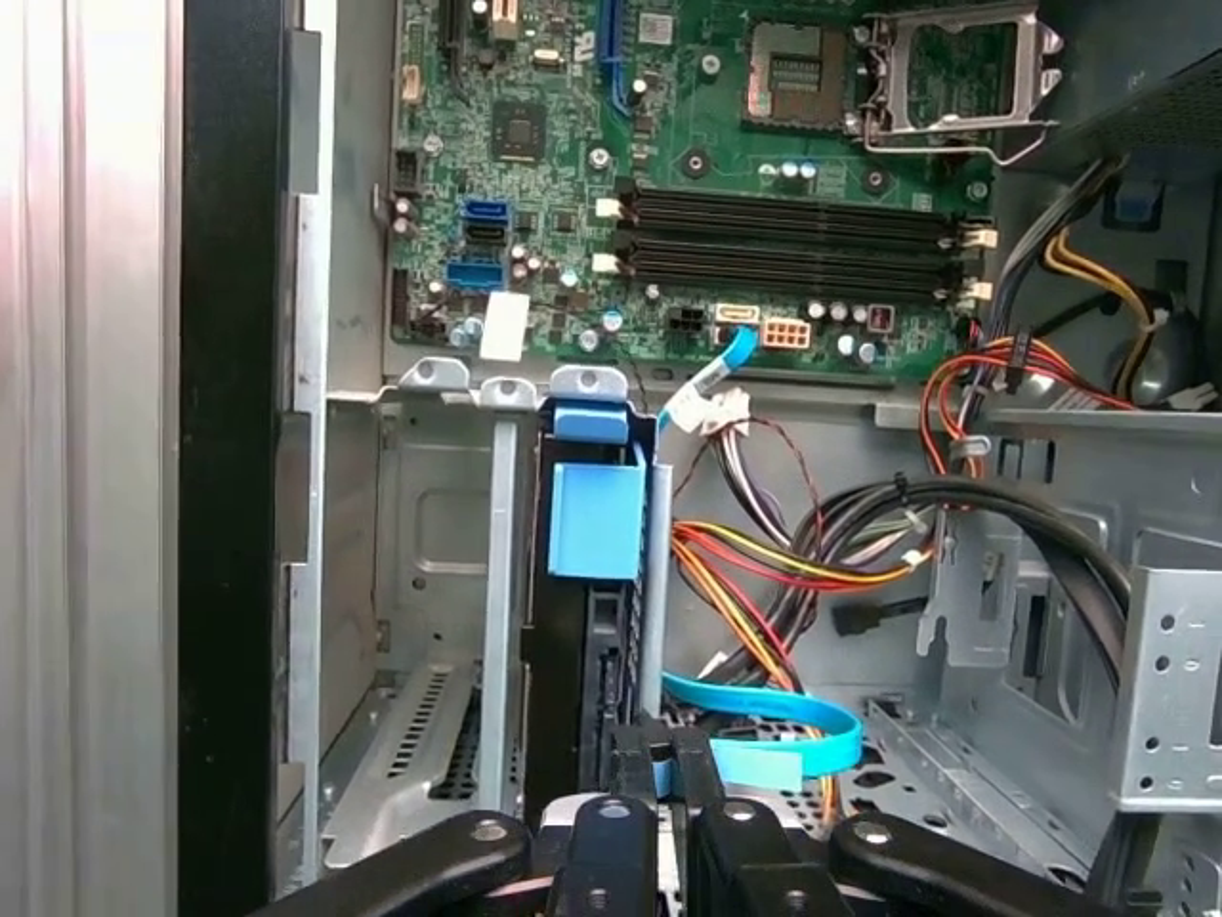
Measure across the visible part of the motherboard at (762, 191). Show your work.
True span ~ 24.2 cm
Edges: (392, 191), (990, 191)
Span in the image = 990 - 392 = 598 px
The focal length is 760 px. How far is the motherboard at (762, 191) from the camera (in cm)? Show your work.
Depth = focal length * true span / span in the image = 760 * 24.2 / 598 = 30.8 cm
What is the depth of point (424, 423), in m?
0.319
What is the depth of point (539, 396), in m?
0.171
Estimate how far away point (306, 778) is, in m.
0.164
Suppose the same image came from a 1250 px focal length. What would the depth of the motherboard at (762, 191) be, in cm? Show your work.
Depth = focal length * true span / span in the image = 1250 * 24.2 / 598 = 50.6 cm
